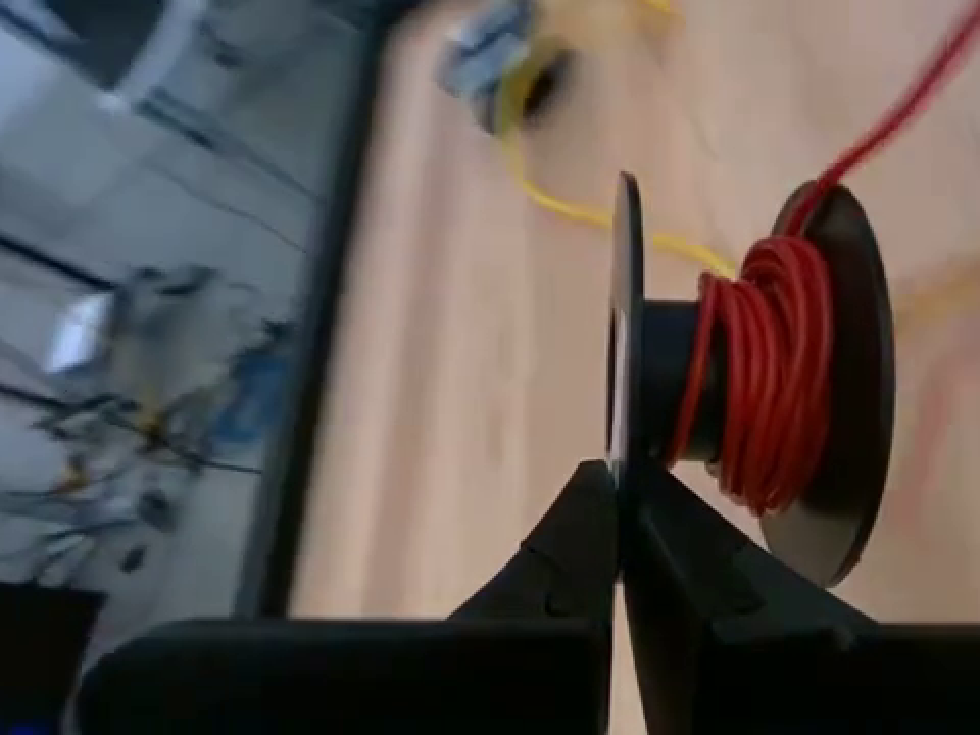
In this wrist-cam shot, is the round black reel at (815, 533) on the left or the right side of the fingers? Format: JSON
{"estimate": "right"}

